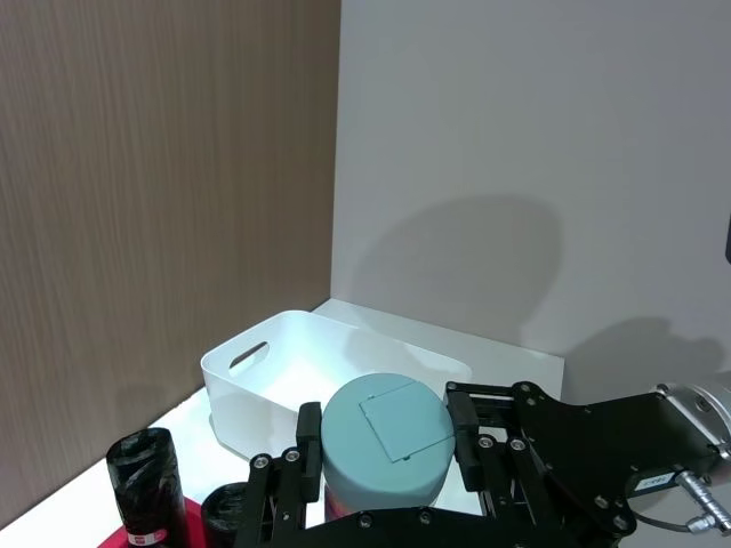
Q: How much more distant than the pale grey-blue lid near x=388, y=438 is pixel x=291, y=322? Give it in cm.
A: ~51.9 cm
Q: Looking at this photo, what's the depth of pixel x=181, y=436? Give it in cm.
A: ~58.0 cm
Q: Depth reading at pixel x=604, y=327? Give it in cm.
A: ~76.1 cm
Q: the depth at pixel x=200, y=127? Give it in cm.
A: ~57.6 cm
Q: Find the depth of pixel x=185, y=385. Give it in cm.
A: ~64.8 cm
